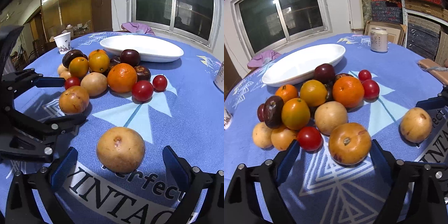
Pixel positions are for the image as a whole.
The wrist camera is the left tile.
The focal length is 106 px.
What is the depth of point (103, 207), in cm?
7.3
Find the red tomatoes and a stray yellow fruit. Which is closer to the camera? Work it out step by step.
Red tomatoes: pixel (143, 90), depth ≈ 14.1 cm
Stray yellow fruit: pixel (120, 149), depth ≈ 8.1 cm
Comparison: 8.1 < 14.1
Answer: stray yellow fruit
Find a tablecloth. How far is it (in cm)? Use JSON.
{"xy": [197, 112], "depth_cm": 14.5}
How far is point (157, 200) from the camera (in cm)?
7.7
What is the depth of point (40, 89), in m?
0.194
